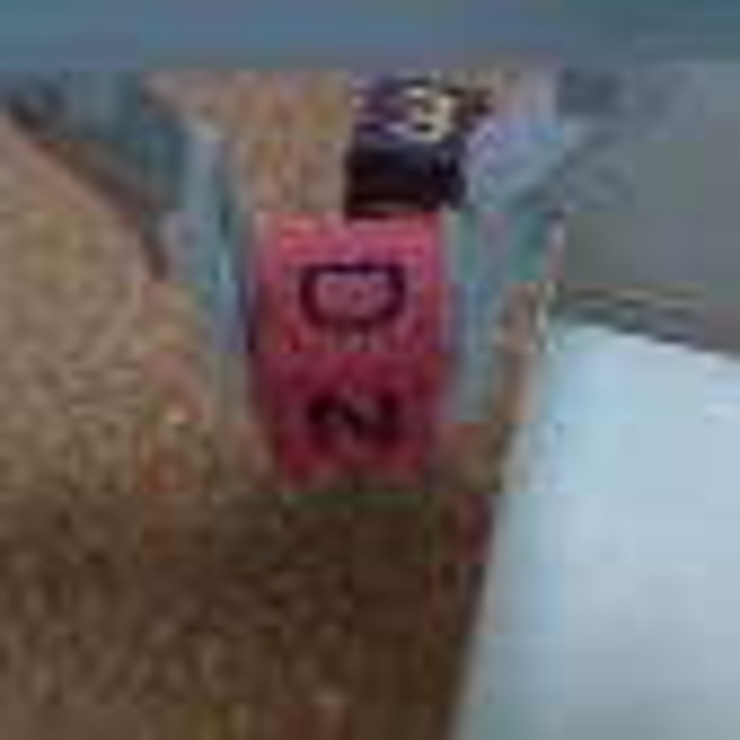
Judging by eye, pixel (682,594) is 12.7 inches from the camera.
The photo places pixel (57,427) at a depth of 8.7 inches.
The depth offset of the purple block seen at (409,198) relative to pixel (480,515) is 1.6 inches.
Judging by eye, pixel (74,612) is 7.5 inches from the camera.
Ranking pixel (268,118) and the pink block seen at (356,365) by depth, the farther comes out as pixel (268,118).
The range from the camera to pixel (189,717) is 6.9 inches.
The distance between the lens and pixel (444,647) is 7.4 inches.
